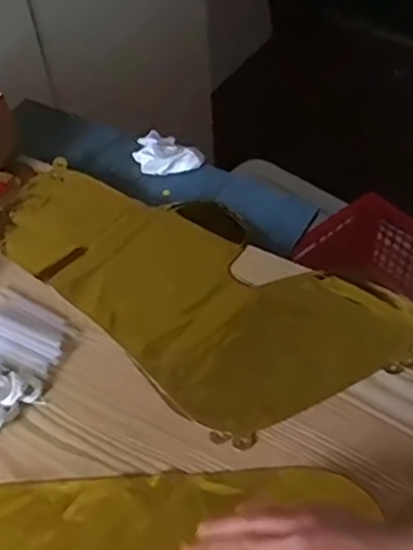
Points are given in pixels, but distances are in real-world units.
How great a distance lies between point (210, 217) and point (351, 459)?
29.0cm

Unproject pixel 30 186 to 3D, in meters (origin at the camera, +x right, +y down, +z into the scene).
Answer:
(-0.188, -0.094, 0.709)

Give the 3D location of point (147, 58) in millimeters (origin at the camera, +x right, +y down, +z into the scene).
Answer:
(-150, -550, 1698)

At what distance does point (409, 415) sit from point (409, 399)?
15 millimetres

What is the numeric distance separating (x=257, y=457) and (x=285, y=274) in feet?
0.59

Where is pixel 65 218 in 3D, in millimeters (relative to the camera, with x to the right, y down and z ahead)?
(-144, -58, 677)

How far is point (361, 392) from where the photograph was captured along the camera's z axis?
537 mm

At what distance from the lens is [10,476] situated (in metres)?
0.51

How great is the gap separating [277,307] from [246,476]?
0.492 ft

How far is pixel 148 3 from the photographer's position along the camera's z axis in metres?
1.60

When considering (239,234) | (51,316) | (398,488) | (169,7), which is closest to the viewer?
(398,488)

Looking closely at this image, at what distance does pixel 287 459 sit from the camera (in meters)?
0.50

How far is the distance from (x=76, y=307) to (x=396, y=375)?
28.8cm

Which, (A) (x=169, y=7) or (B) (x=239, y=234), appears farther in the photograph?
(A) (x=169, y=7)

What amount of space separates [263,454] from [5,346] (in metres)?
0.24

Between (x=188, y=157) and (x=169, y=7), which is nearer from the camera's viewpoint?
(x=188, y=157)

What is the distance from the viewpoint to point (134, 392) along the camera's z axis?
1.785ft

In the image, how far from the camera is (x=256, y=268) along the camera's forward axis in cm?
62.2

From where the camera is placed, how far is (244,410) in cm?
52.2

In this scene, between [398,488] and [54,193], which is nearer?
[398,488]

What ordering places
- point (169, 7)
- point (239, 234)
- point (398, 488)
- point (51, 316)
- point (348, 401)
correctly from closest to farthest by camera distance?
point (398, 488) → point (348, 401) → point (51, 316) → point (239, 234) → point (169, 7)

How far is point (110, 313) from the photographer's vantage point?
0.59 metres

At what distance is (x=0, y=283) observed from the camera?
2.057 ft
